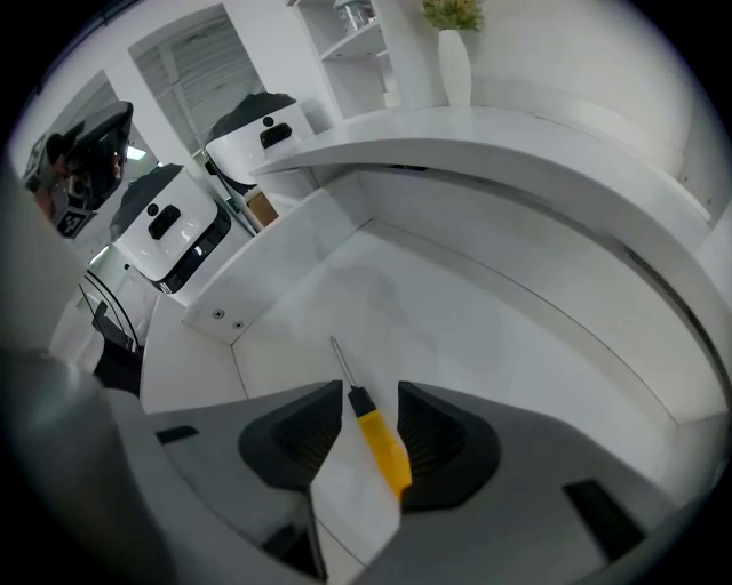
Looking at this photo, is point [375, 381] or point [366, 328] farther from where the picture was taken?
Answer:
point [366, 328]
Looking at this photo, is point [477, 262] or point [388, 256] farther from where the picture was taken?
Answer:
point [388, 256]
Looking at this photo, is point [291, 368] or point [507, 321] farther from where the picture was taken?
Answer:
point [291, 368]
Can you tell how far point [289, 286] is from the camera (cm)? Leave out the unit.
Answer:
21.5
